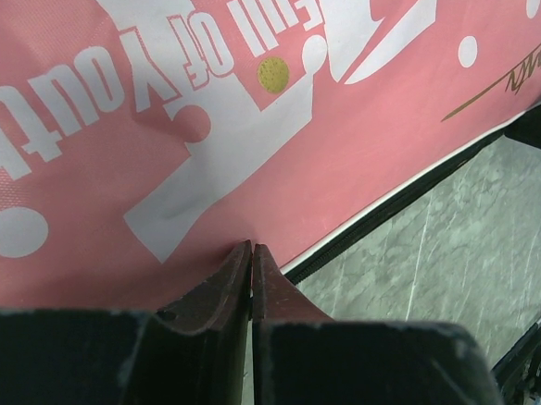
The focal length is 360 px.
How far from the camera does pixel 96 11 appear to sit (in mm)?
92

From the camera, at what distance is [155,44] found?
10.1cm

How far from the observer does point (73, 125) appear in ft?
0.306

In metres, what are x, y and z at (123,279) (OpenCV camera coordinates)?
(-0.048, 0.025, 0.116)

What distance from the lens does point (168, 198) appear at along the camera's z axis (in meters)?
0.120

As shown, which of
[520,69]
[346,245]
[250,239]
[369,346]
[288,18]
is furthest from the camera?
[520,69]

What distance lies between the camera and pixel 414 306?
25.7 centimetres

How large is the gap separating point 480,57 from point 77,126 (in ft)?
0.689

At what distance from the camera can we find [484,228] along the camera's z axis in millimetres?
307

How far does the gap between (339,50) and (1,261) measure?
5.24 inches

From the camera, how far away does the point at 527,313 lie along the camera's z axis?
1.336ft

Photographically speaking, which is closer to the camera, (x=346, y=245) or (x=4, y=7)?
(x=4, y=7)

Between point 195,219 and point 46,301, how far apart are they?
5.2 cm

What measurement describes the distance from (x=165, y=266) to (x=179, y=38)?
0.245ft

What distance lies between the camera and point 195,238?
134 mm

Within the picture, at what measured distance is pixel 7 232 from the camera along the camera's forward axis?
0.090m

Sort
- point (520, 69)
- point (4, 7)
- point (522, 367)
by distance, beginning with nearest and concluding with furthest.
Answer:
point (4, 7), point (520, 69), point (522, 367)

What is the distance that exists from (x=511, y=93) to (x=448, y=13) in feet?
0.293

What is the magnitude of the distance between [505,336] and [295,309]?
0.397 m

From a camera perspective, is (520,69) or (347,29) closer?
(347,29)

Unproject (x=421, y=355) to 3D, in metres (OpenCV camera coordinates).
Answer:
(0.013, 0.014, 0.032)

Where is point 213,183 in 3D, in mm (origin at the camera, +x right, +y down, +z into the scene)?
(-21, -7, 131)

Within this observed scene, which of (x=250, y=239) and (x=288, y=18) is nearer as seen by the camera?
(x=288, y=18)
